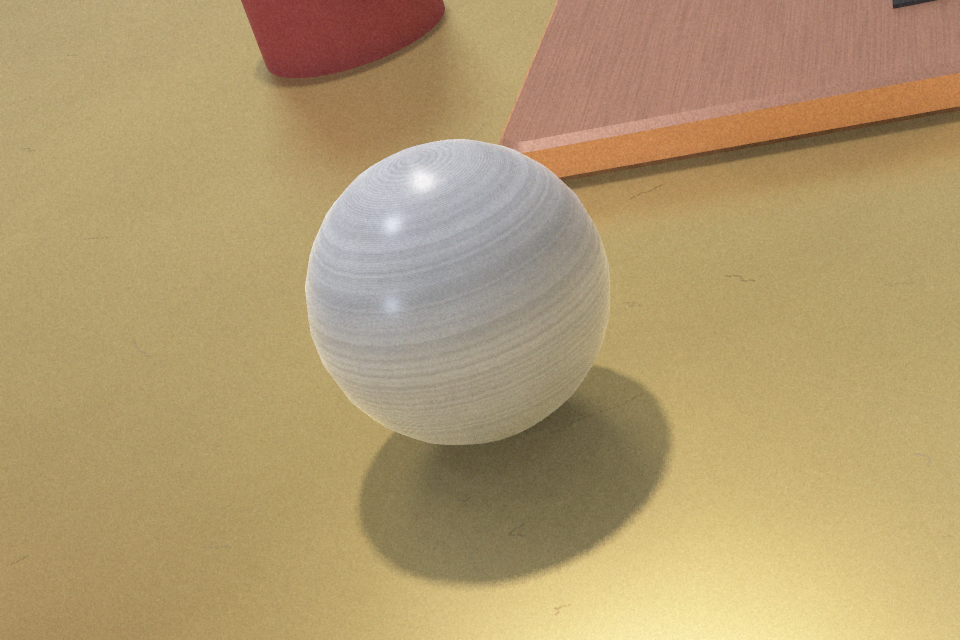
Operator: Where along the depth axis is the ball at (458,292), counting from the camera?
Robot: Roughly 30.4 cm.
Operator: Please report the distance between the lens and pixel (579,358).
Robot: About 31.9 cm.
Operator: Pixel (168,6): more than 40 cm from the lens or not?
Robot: Yep
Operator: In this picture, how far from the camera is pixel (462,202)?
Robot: Roughly 30.8 cm.
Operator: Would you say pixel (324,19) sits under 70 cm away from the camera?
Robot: Yep
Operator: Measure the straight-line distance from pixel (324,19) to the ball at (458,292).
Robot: I'd say 24.6 cm.
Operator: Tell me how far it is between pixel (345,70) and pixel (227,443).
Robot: Just about 19.9 cm.
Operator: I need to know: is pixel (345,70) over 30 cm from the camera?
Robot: Yep
